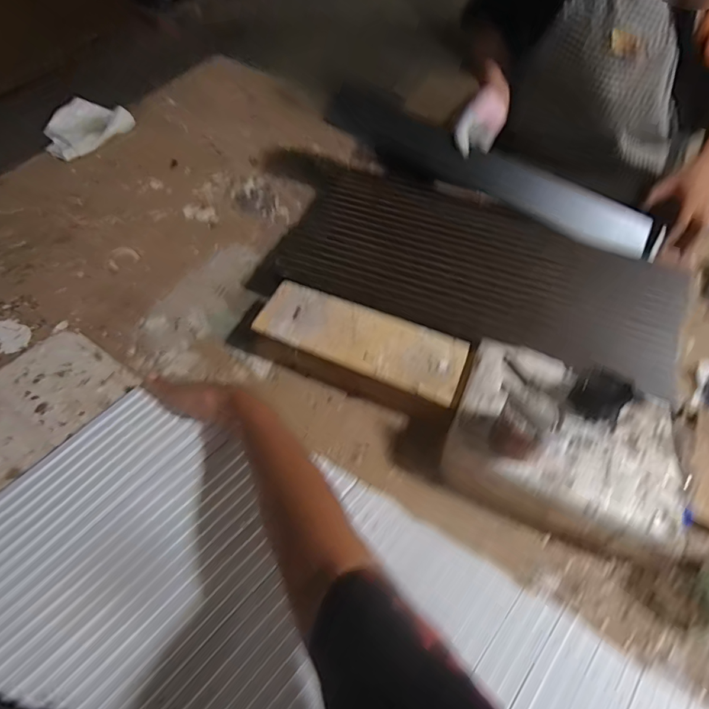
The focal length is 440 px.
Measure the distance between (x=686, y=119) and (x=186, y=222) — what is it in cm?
95.0

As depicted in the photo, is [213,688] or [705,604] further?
[705,604]

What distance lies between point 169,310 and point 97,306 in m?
0.110

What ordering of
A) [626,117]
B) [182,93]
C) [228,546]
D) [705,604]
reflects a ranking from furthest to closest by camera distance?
[182,93] > [626,117] > [705,604] > [228,546]

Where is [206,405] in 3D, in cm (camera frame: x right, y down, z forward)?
(-16.1, 5.4, 49.0)

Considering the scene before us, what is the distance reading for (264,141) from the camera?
1.003 meters

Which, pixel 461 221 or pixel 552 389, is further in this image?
pixel 461 221

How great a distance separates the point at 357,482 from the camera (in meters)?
0.495

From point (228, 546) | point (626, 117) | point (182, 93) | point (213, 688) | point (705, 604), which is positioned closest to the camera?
point (213, 688)

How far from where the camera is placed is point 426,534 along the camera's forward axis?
45.9 cm

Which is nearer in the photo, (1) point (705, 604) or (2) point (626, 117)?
(1) point (705, 604)

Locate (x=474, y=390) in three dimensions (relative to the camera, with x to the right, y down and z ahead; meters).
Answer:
(0.163, 0.047, 0.596)

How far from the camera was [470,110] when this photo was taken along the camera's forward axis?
2.452 feet

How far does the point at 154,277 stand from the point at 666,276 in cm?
83.7

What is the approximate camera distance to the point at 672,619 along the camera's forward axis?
0.524 metres

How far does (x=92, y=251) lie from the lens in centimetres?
76.8

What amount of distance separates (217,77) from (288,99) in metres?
0.159

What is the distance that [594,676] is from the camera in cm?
39.4

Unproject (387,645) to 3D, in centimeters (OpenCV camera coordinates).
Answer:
(1.9, 16.6, 25.6)

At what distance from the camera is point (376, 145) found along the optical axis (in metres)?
0.963

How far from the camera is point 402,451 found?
0.638 m

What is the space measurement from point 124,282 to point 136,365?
160 millimetres

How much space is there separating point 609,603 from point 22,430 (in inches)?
28.27
